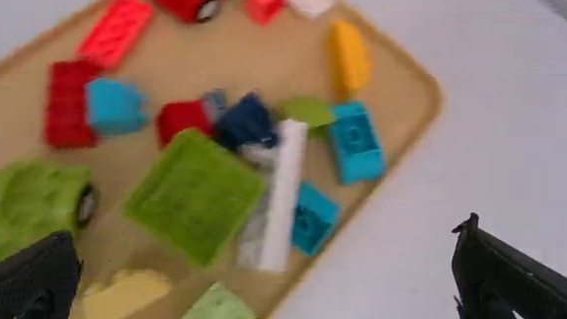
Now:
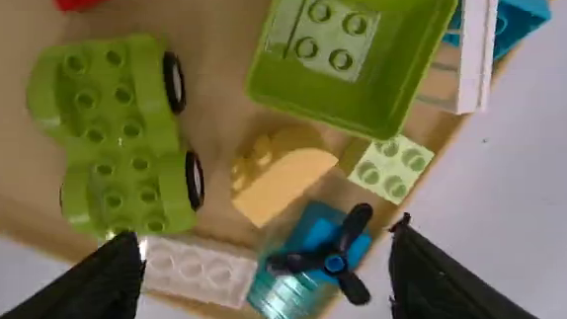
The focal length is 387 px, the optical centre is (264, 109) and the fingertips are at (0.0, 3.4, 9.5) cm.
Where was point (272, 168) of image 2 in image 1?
[122, 281]
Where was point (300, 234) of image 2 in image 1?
out of view
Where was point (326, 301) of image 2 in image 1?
out of view
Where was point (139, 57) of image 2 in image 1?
[71, 179]
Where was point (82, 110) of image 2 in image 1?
[16, 203]
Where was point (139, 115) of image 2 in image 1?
[50, 216]
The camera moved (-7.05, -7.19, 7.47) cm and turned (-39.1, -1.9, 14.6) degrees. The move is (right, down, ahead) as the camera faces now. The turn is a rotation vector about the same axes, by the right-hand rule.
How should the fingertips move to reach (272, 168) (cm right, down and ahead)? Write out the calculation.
Same point in image 1: (122, 281)
Lens distortion: small
Without the rotation = (122, 281) rotated by (39.1, 1.9, -14.6) degrees = (158, 33)
Disparity in y = 33 − 168 = -135 px
Pixels from centre = 33 − 109 = -76 px
Depth = (focal length × move down − pixels from centre × move ahead) ÷ disparity = (387 × (-7.19) − (-76) × 7.47) ÷ (-135) = (-2782.53 − (-567.72)) ÷ (-135) = -2214.81 ÷ (-135) = 16.4 cm
Right of the camera = (x − centre x) × depth ÷ focal length = (272 − 264) × 16.4 ÷ 387 = 0.3 cm
Down from the camera = (y − centre y) × depth ÷ focal length = (168 − 109) × 16.4 ÷ 387 = 2.5 cm
Offset = (right, down, depth) − fingertips = (0.3, 2.5, 16.4) − (0.0, 3.4, 9.5) = (0.3, -0.9, 6.9) cm
Between the fingers? no
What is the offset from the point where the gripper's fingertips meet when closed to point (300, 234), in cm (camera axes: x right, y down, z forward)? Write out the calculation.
Same point in image 1: out of view, so can't triangulate
Depth by eye ≈ 20.1 cm
Right of the camera = (x − centre x) × depth ÷ focal length = (300 − 264) × 20.1 ÷ 387 = 1.9 cm
Down from the camera = (y − centre y) × depth ÷ focal length = (234 − 109) × 20.1 ÷ 387 = 6.5 cm
Offset = (right, down, depth) − fingertips = (1.9, 6.5, 20.1) − (0.0, 3.4, 9.5) = (1.9, 3.1, 10.6) cm
Between the fingers? no
